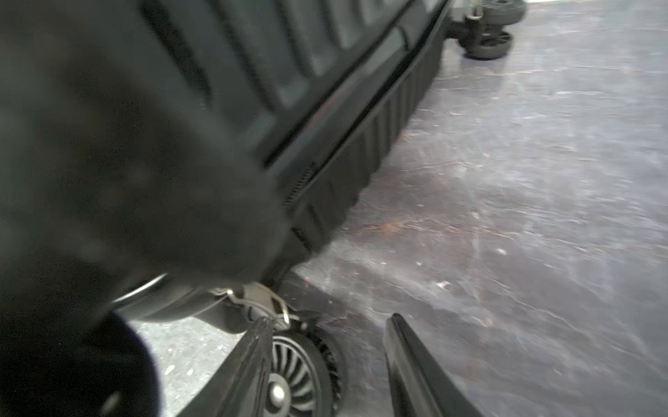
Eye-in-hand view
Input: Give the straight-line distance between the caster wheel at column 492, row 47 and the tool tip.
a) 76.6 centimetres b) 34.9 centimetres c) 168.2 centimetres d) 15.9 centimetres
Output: b) 34.9 centimetres
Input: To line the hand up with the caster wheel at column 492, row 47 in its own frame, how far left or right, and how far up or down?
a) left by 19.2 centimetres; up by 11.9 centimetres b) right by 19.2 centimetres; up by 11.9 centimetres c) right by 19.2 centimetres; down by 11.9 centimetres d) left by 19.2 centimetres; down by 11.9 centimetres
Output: b) right by 19.2 centimetres; up by 11.9 centimetres
